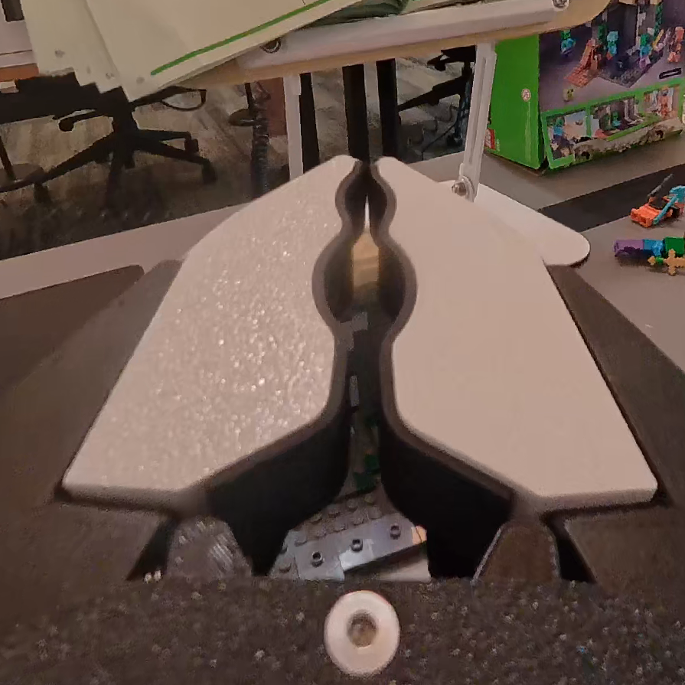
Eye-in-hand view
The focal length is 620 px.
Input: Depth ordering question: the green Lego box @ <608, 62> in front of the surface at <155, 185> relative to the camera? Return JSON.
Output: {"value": true}
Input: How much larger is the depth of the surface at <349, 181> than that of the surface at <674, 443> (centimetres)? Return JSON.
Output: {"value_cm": 4.0}
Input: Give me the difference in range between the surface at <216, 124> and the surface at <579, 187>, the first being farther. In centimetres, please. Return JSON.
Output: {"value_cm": 234.4}
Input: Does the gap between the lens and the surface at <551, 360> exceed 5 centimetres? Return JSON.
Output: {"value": true}
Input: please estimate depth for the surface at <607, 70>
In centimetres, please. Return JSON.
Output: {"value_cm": 50.7}
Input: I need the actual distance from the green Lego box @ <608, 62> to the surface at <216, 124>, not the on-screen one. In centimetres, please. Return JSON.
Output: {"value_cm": 264.4}
